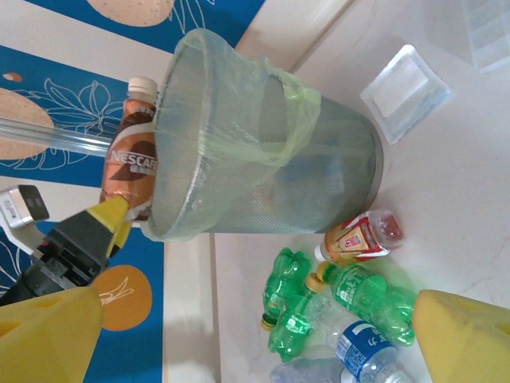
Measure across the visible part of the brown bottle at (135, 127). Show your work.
True span ≈ 13.7 cm
Edge pixels: (126, 198), (143, 77)
Apparent span = √((143 − 126)² + (198 − 77)²) = 122 px
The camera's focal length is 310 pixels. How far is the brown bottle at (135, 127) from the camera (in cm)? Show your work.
Depth = focal length × true span / apparent span = 310 × 13.7 / 122 = 34.8 cm
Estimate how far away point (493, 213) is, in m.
0.325
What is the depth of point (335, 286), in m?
0.420
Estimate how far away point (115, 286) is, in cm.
80.2
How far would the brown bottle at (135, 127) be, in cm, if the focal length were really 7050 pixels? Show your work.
Depth = focal length × true span / apparent span = 7050 × 13.7 / 122 = 791.7 cm
